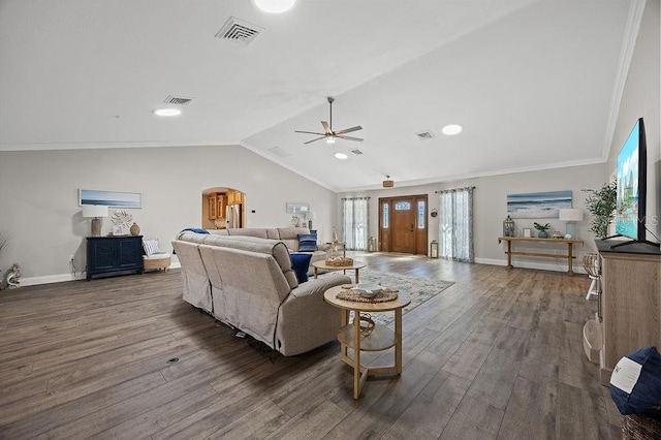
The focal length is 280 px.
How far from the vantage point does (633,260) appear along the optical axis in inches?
73.4

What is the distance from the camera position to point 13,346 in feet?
8.63

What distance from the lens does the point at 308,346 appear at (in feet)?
7.99

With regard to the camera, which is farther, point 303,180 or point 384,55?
point 303,180

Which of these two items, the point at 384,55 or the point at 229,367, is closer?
the point at 229,367

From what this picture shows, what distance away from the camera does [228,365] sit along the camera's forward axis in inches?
90.2

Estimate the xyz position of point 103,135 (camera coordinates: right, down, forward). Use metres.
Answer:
(-4.26, -1.58, 5.22)

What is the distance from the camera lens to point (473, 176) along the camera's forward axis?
293 inches

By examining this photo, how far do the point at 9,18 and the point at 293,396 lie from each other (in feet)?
11.3

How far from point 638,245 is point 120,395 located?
12.6 ft

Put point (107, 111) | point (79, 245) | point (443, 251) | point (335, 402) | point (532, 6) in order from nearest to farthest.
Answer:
point (335, 402), point (532, 6), point (107, 111), point (79, 245), point (443, 251)

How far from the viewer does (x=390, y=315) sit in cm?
342

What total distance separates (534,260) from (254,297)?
679cm

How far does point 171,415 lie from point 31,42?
317 centimetres

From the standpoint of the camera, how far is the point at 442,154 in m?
6.51

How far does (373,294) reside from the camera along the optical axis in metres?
2.05

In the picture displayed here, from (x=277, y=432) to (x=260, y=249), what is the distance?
135 cm

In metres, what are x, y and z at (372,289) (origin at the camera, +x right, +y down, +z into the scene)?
(0.32, 0.53, 2.09)

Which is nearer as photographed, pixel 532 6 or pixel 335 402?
pixel 335 402

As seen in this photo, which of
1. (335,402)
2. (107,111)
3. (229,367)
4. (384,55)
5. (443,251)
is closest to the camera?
(335,402)

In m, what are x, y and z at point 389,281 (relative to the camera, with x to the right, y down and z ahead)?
(1.11, 1.15, 5.20)

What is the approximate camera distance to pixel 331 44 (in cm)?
308

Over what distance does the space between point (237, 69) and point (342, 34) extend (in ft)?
4.47
